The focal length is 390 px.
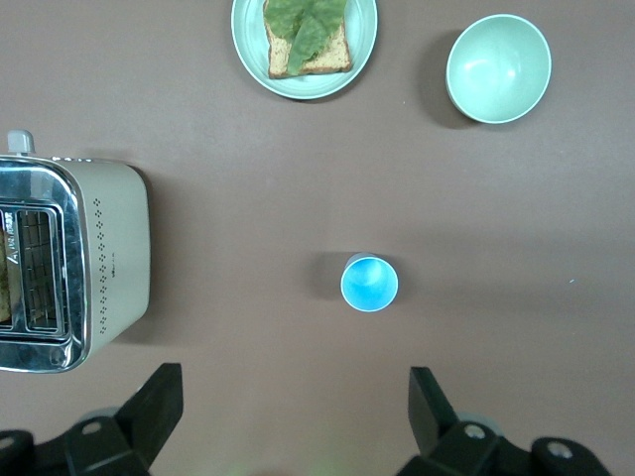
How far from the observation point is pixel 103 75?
56.0 cm

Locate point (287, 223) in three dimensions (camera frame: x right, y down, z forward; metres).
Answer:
(-0.051, -0.029, 0.593)

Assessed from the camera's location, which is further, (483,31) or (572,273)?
(572,273)

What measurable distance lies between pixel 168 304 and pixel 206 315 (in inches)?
2.55

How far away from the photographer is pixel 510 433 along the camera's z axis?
0.648 meters

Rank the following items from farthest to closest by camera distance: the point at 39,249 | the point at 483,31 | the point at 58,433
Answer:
the point at 58,433
the point at 483,31
the point at 39,249

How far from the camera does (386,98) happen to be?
0.559 metres

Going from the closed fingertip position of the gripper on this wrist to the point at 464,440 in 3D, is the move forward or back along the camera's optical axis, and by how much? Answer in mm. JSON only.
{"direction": "back", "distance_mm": 64}

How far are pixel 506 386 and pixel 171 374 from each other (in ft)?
2.105

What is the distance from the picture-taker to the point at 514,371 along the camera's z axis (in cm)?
62.9

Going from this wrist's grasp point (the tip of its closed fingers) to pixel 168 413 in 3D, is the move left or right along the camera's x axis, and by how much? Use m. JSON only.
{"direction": "left", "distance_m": 0.044}

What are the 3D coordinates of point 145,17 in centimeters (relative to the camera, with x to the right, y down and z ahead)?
(-25.1, -32.2, 54.5)

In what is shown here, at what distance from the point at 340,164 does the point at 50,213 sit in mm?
373

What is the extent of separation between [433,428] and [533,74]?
55.2 centimetres

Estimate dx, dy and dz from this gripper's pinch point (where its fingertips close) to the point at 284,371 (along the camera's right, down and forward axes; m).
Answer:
(-0.050, 0.152, 0.471)

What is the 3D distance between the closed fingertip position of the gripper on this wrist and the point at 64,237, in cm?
37.8

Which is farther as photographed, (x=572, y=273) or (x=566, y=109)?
(x=572, y=273)

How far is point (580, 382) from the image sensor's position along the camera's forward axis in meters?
0.630

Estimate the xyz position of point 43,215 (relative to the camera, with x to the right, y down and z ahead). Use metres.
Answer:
(-0.323, -0.031, 0.443)

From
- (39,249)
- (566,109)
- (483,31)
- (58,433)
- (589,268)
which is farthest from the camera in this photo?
(58,433)

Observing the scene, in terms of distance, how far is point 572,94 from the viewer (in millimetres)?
553

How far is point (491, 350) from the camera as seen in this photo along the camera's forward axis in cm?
62.3

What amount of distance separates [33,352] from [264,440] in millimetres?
384

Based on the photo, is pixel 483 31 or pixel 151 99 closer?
pixel 483 31

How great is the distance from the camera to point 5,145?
1.898 ft

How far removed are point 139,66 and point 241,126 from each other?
0.559 feet

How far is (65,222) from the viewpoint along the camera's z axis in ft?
1.367
